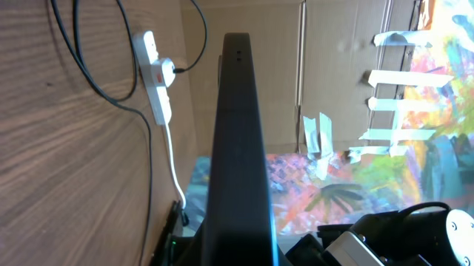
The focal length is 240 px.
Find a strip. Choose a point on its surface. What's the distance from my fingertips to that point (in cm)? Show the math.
Where the fingertips would meet: pixel (235, 218), depth ≈ 9.5 cm
Strip: pixel (384, 77), depth ≈ 95.3 cm
Ahead = object depth - fingertip depth = 95.3 - 9.5 = 85.8 cm
Right of the fingertips ≈ 58.5 cm
Down from the fingertips ≈ -25.9 cm
Straight-line distance = sqrt(ahead^2 + right^2 + down^2) = sqrt(85.8^2 + 58.5^2 + (-25.9)^2) = 107.0 cm
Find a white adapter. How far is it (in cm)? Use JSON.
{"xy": [158, 74], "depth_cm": 48.5}
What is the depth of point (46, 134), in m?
0.249
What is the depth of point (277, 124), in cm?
103.6
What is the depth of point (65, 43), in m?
0.283
